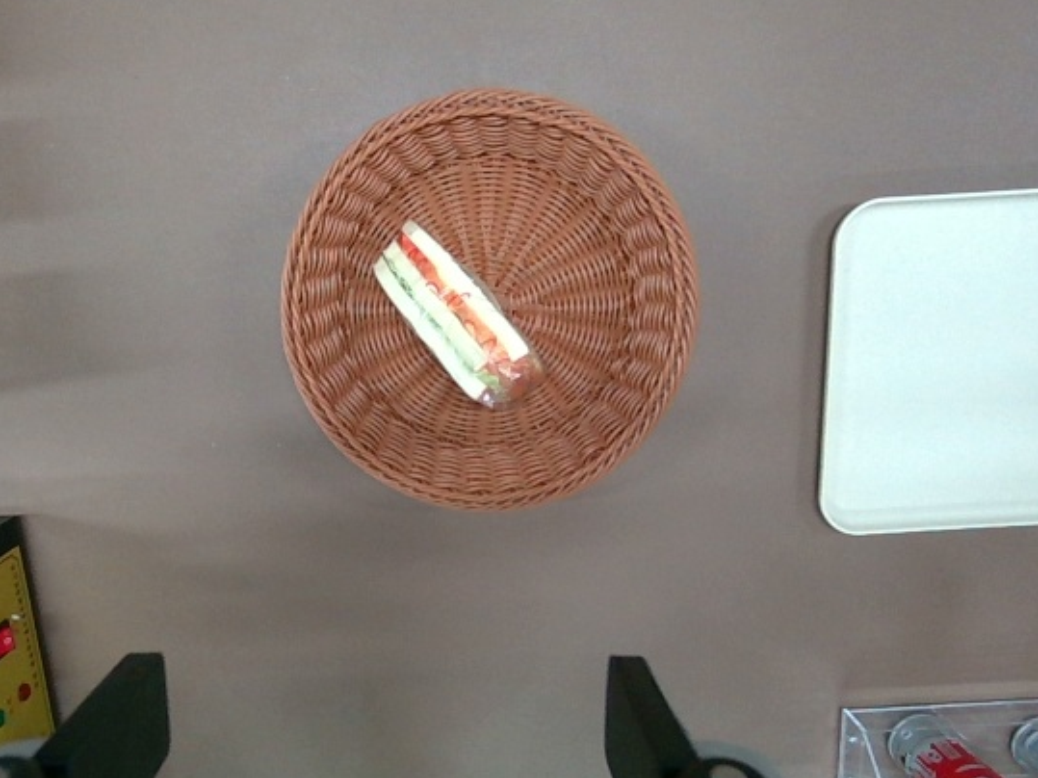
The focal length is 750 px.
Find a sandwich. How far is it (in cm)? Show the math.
Pixel: (455, 316)
Edge pixels: (422, 340), (484, 290)
Apparent size = √((484 − 422)² + (340 − 290)²) = 80 px
Real size ≈ 5.1 cm
Depth = focal length × real size ÷ apparent size = 750 × 5.1 ÷ 80 = 47.8 cm
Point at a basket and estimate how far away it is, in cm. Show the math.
Pixel: (599, 420)
Edge pixels: (490, 89), (490, 509)
Apparent size = 509 − 89 = 420 px
Real size ≈ 29.3 cm
Depth = focal length × real size ÷ apparent size = 750 × 29.3 ÷ 420 = 52.3 cm
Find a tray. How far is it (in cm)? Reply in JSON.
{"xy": [946, 363], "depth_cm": 58.5}
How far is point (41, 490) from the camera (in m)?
0.62
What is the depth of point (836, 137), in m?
0.55
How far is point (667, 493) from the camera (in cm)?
61.5
